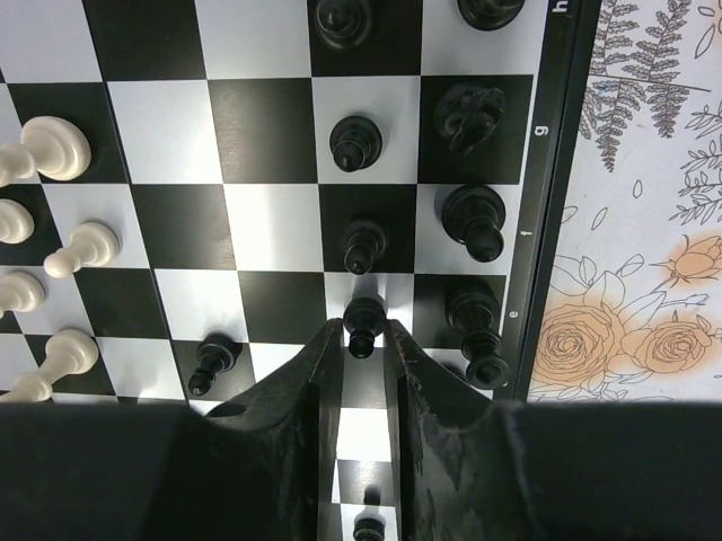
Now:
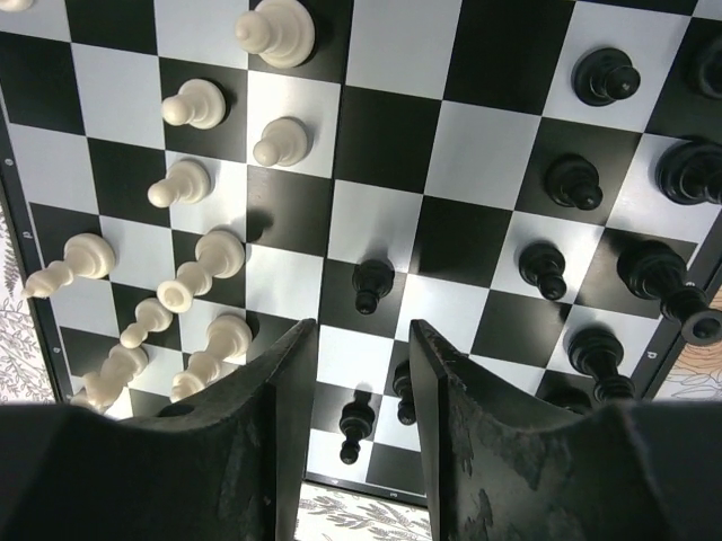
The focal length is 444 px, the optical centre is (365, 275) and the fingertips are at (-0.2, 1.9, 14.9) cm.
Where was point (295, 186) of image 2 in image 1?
[120, 281]
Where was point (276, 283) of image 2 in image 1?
[135, 368]
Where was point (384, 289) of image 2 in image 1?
[224, 364]
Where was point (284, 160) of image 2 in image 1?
[93, 262]
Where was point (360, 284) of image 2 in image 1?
[200, 363]
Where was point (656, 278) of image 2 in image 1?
[465, 318]
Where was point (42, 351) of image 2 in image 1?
out of view
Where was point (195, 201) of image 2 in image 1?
[31, 308]
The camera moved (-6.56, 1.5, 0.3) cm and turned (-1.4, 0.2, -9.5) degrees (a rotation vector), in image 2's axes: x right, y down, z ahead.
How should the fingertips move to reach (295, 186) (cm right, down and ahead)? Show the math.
Same point in image 1: (120, 281)
Lens distortion: small
With the camera's turn undone = (120, 281) rotated by (1.4, -0.2, 9.5) degrees = (121, 229)
Shift in x = 121 − 295 = -174 px
Pixels from centre = 121 − 365 = -244 px
Depth = (focal length × move right − pixels from centre × move ahead) / shift = (444 × (-6.56) − (-244) × 0.3) / (-174) = (-2912.64 − (-73.2)) / (-174) = -2839.44 / (-174) = 16.3 cm
Right of the camera = (x − centre x) × depth / focal length = (295 − 365) × 16.3 / 444 = -2.6 cm
Down from the camera = (y − centre y) × depth / focal length = (186 − 275) × 16.3 / 444 = -3.3 cm
From the fingertips = (right, down, depth) − fingertips = (-2.6, -3.3, 16.3) − (-0.2, 1.9, 14.9) = (-2.4, -5.2, 1.4) cm
Is that point where the fingertips would close? no
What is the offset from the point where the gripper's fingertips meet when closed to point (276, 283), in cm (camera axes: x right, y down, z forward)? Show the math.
Same point in image 1: (135, 368)
Lens distortion: small
With the camera's turn undone = (135, 368) rotated by (1.4, -0.2, 9.5) degrees = (123, 318)
Shift in x = 123 − 276 = -153 px
Pixels from centre = 123 − 365 = -242 px
Depth = (focal length × move right − pixels from centre × move ahead) / shift = (444 × (-6.56) − (-242) × 0.3) / (-153) = (-2912.64 − (-72.6)) / (-153) = -2840.04 / (-153) = 18.6 cm
Right of the camera = (x − centre x) × depth / focal length = (276 − 365) × 18.6 / 444 = -3.7 cm
Down from the camera = (y − centre y) × depth / focal length = (283 − 275) × 18.6 / 444 = 0.3 cm
From the fingertips = (right, down, depth) − fingertips = (-3.7, 0.3, 18.6) − (-0.2, 1.9, 14.9) = (-3.5, -1.6, 3.7) cm
Is that point where the fingertips would close? no
